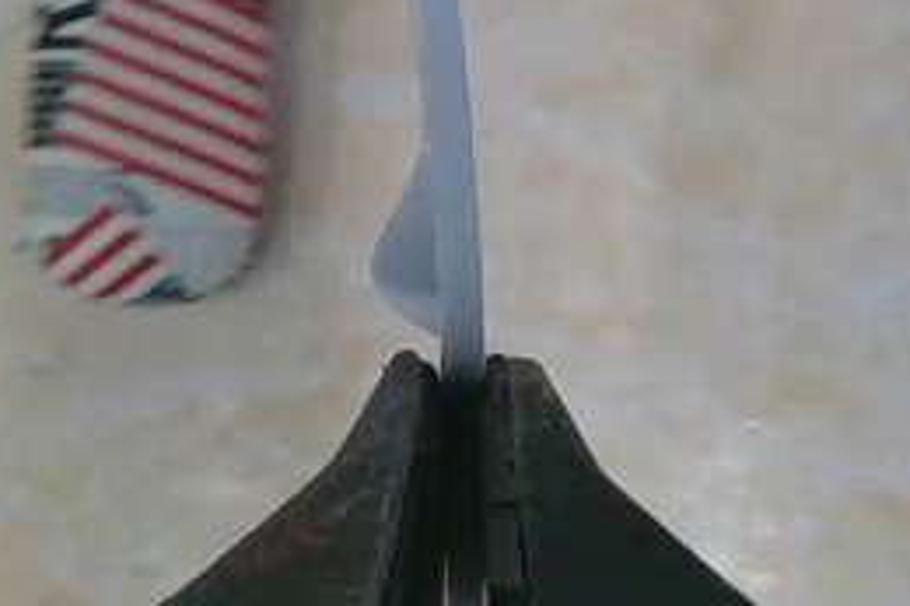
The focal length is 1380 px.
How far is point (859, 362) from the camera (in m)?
0.375
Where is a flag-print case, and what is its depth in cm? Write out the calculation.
Pixel: (152, 36)
Edge pixels: (35, 7), (266, 15)
Apparent size = sqrt((266 - 35)**2 + (15 - 7)**2) = 231 px
Actual size ~ 5.8 cm
Depth = focal length * actual size / apparent size = 1380 * 5.8 / 231 = 34.6 cm
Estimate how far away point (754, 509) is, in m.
0.368
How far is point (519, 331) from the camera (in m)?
0.374
